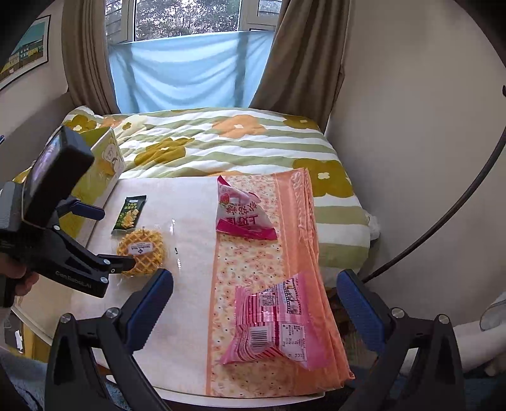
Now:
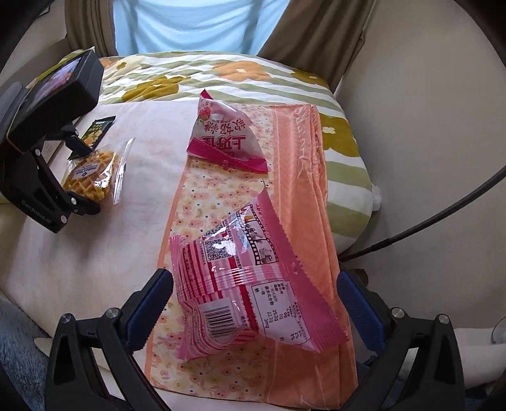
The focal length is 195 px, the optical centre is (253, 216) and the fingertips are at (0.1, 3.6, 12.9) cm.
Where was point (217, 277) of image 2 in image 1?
[264, 315]
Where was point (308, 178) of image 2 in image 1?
[305, 243]
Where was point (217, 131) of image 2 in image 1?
[236, 212]
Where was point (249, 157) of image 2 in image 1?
[262, 229]
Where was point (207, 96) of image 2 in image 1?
[223, 180]
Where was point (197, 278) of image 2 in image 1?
[253, 313]
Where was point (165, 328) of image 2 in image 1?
[219, 353]
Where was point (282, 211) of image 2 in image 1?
[290, 267]
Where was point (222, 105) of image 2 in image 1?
[237, 191]
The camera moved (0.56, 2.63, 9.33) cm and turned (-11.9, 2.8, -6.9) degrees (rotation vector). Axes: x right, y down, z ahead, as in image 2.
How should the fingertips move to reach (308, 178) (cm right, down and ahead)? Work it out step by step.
In image 1: (305, 243)
Lens distortion: too large to triangulate
Depth ≈ 17.6 cm
Right of the camera ≈ 5.2 cm
Down from the camera ≈ -3.6 cm
From the fingertips = (right, down, depth) − fingertips = (5.2, -3.6, 17.6) − (0.1, 3.6, 12.9) = (5.1, -7.2, 4.7) cm
Would closing now pinch that exact spot? no
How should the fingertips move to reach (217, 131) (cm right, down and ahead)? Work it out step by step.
In image 1: (236, 212)
Lens distortion: too large to triangulate
Depth ≈ 21.2 cm
Right of the camera ≈ -4.2 cm
Down from the camera ≈ -10.1 cm
From the fingertips = (right, down, depth) − fingertips = (-4.2, -10.1, 21.2) − (0.1, 3.6, 12.9) = (-4.3, -13.7, 8.3) cm
Would closing now pinch that exact spot? no
